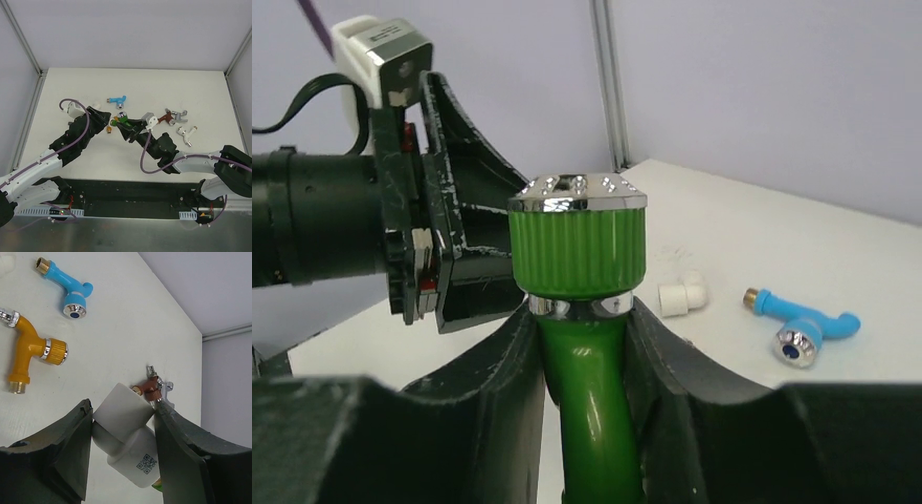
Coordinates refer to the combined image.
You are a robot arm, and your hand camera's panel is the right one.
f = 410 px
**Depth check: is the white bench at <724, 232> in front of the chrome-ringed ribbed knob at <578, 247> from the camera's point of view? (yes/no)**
No

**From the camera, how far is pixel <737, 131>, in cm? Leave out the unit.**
65.9

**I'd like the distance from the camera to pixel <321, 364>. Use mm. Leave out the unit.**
501

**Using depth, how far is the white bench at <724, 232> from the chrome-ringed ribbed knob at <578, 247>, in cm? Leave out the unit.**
52.5

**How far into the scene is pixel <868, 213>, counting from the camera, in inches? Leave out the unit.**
22.3

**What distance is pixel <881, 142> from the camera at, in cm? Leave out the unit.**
51.2

